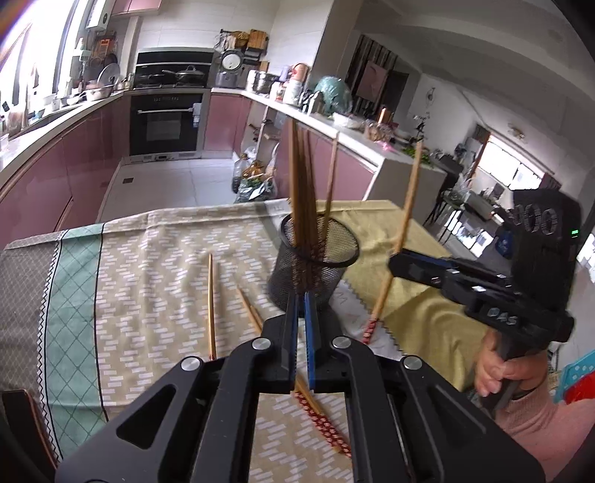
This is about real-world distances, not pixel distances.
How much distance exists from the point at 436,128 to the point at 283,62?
428.5cm

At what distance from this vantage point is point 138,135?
1.658 meters

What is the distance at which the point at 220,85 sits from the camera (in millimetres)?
1873

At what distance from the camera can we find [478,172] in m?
4.695

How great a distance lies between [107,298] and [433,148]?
6.122 m

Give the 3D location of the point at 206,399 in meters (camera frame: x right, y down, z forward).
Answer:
(-0.033, 0.056, 0.061)

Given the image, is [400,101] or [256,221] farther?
[400,101]

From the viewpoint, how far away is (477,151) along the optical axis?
4736mm

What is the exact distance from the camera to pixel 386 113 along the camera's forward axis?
3.782 ft

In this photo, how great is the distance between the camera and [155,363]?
16.6cm

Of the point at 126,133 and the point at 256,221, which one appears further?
the point at 126,133

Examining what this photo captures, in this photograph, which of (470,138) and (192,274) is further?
(470,138)

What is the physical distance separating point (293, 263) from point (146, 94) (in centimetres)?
232.2

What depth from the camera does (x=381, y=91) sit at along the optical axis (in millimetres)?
3206

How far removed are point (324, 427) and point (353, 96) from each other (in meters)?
3.934

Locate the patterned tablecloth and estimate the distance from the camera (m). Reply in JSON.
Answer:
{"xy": [149, 282], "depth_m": 0.232}

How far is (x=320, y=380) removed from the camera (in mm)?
66

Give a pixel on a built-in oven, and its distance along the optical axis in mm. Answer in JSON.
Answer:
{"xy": [166, 125], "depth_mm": 1760}

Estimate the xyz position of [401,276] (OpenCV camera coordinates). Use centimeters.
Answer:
(7.4, 2.7, 15.6)

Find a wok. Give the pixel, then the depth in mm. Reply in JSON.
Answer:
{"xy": [185, 74], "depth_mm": 1594}
